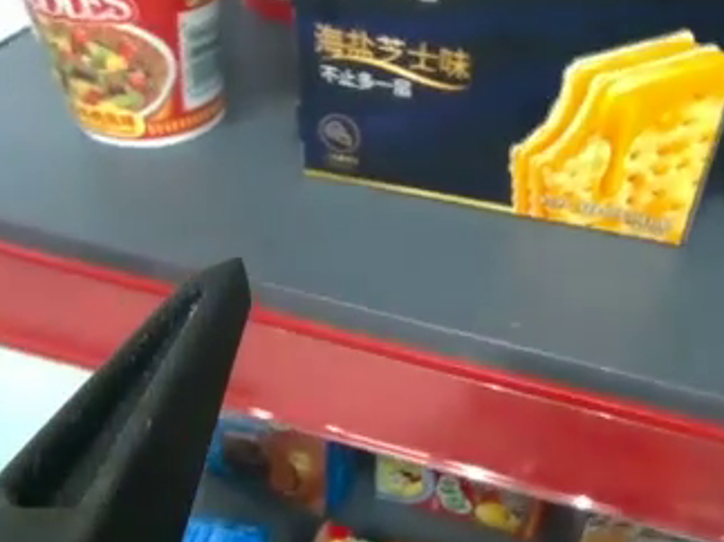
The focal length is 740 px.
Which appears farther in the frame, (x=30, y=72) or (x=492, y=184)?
(x=30, y=72)

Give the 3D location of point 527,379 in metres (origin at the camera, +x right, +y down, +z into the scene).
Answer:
(0.055, 0.036, 0.238)

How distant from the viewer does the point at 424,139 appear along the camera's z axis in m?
0.289

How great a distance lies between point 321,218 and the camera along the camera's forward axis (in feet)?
0.977

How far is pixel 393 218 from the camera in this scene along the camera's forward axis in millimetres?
297

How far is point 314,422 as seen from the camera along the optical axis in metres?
0.267

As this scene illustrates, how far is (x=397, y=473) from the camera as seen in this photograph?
0.656 metres

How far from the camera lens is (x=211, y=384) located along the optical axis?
11.3cm

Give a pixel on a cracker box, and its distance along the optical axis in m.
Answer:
(521, 86), 0.262 m

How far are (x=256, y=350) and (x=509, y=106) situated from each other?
0.415 ft

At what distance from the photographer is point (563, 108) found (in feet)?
0.859

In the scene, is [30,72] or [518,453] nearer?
[518,453]

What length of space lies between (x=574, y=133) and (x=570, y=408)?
102 mm

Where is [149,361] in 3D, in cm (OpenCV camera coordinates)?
(-2.8, 1.2, 10.3)

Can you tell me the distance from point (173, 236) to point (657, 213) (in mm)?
185

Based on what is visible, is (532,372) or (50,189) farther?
(50,189)

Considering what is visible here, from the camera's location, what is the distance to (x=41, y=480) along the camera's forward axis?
0.085 meters

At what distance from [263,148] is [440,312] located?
0.410 ft
